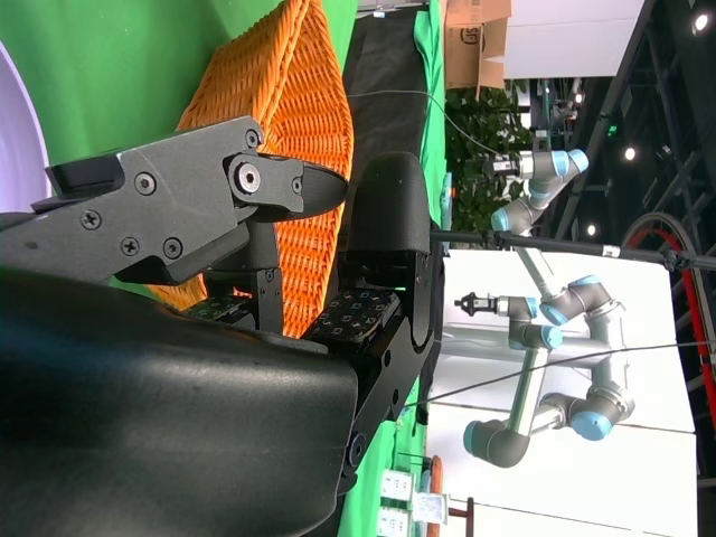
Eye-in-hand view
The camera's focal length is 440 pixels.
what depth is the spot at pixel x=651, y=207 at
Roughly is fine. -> 5.2 meters.
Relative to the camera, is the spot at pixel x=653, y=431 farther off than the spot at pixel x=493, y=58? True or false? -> False.
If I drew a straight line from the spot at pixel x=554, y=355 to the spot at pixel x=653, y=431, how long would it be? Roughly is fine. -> 0.6 meters.
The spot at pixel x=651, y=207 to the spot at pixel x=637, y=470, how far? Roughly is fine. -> 4.4 meters.
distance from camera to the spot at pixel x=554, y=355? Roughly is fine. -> 1.6 meters.
